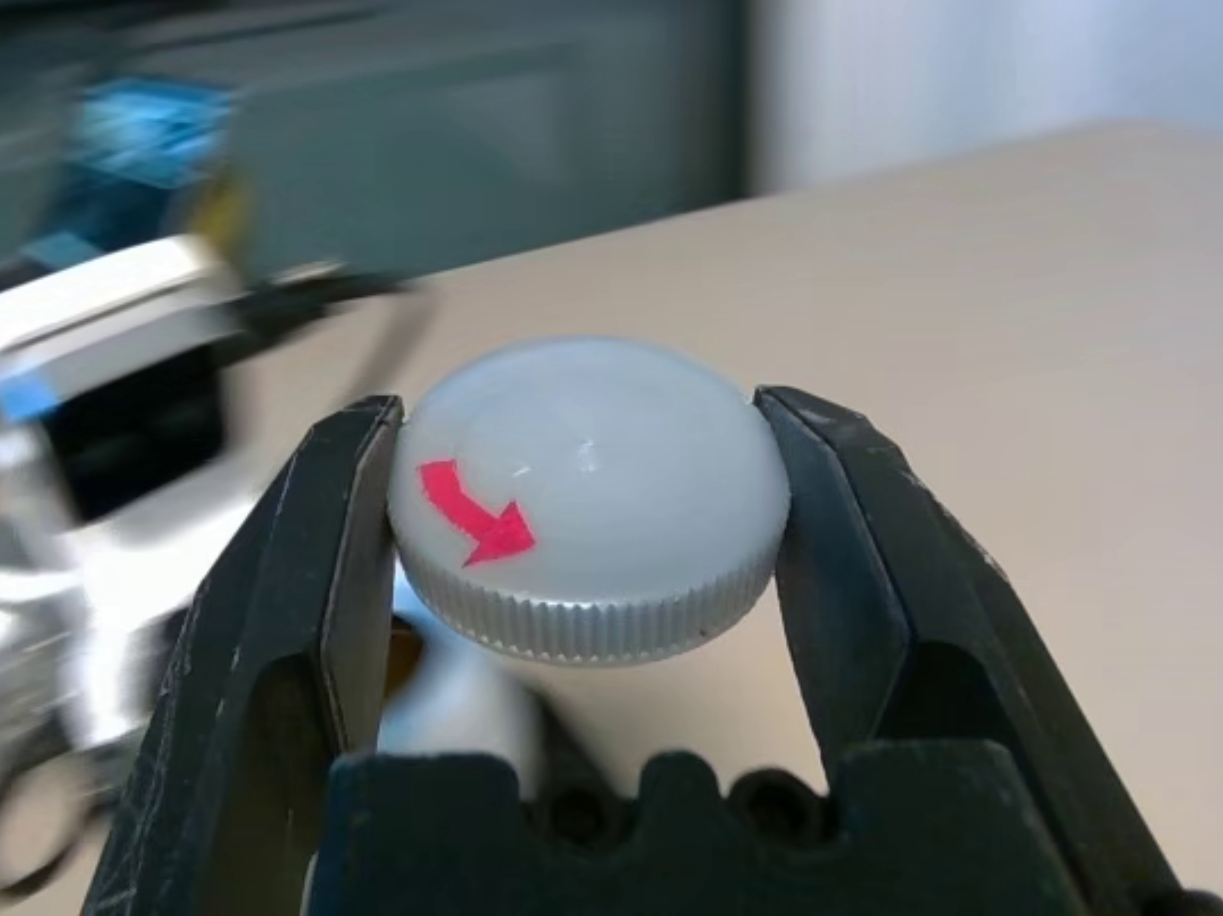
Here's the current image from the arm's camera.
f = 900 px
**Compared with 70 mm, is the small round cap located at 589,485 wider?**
no

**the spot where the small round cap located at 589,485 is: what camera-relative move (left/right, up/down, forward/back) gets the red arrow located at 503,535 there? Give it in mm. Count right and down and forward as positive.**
+11, -5, +6

